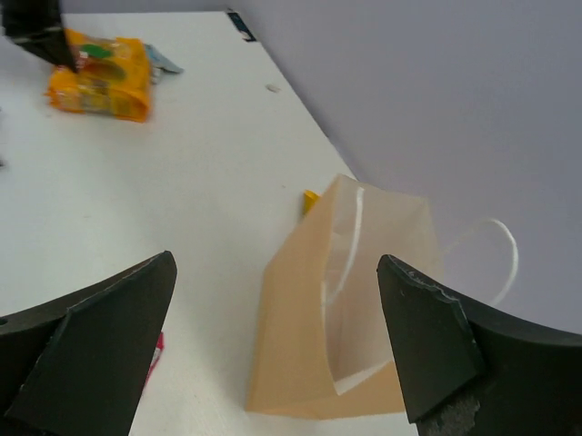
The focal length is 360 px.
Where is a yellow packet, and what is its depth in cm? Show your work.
Position in the image: (110, 85)
Opposite edges: (97, 111), (107, 39)
Size in pixels = √((107 - 97)² + (111 - 39)²) = 73 px
Real size ≈ 12.8 cm
Distance = focal length × real size / size in pixels = 360 × 12.8 / 73 = 63.1 cm
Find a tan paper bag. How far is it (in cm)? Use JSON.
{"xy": [324, 363], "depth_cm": 28.1}
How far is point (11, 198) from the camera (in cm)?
49.9
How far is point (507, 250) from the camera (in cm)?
55.1
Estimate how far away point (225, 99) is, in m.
0.74
